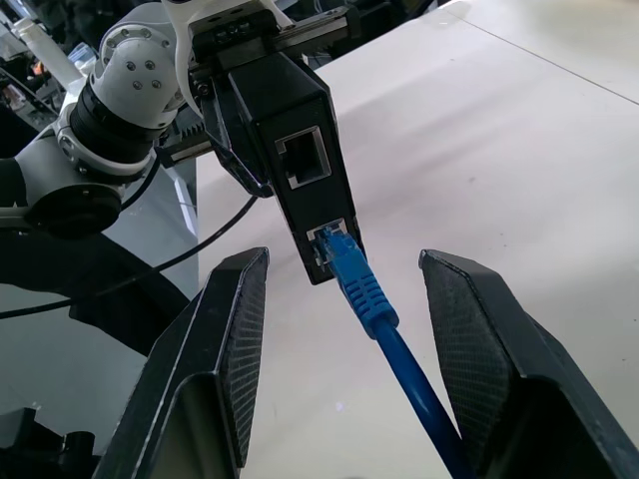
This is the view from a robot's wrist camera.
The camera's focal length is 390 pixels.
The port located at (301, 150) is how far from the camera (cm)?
10.9 cm
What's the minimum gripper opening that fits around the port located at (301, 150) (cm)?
1.2 cm
